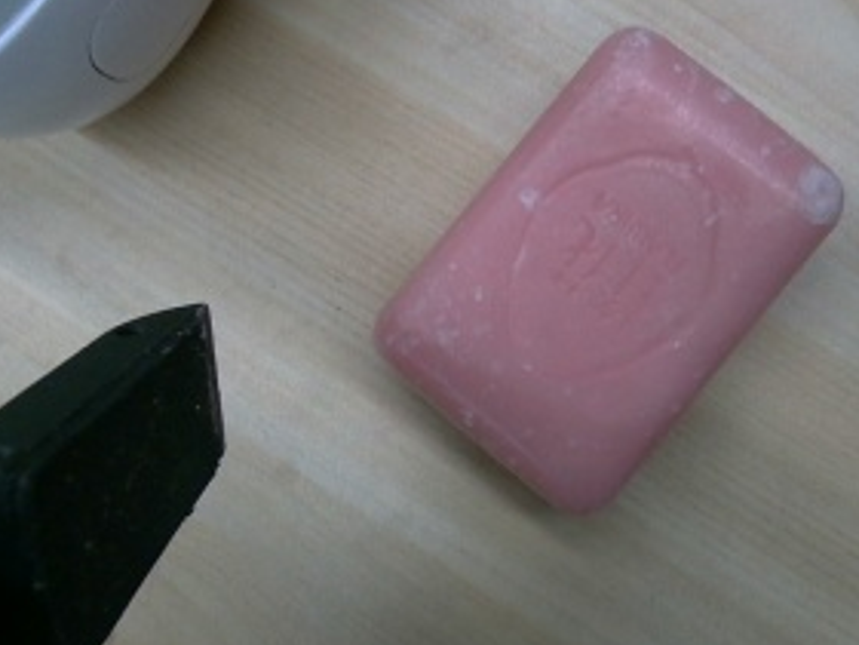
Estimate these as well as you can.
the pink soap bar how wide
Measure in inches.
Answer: 1.9
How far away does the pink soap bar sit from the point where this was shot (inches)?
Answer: 4.4
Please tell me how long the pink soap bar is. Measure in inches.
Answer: 2.9
